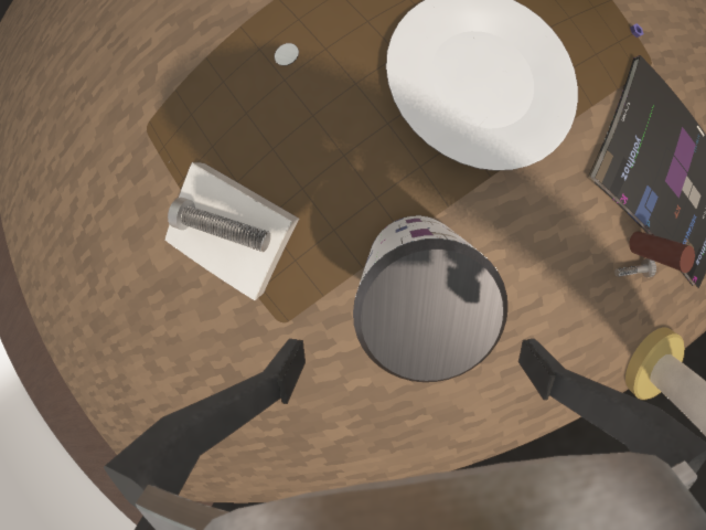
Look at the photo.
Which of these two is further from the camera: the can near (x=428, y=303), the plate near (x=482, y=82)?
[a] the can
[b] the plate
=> b
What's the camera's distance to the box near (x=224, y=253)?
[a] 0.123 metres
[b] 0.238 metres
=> b
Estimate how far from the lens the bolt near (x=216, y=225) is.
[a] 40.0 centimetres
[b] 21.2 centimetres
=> b
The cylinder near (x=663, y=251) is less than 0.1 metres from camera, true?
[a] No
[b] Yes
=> a
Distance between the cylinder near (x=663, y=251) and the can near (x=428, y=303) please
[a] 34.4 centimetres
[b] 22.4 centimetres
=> b
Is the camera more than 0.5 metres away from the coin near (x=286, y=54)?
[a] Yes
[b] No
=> b
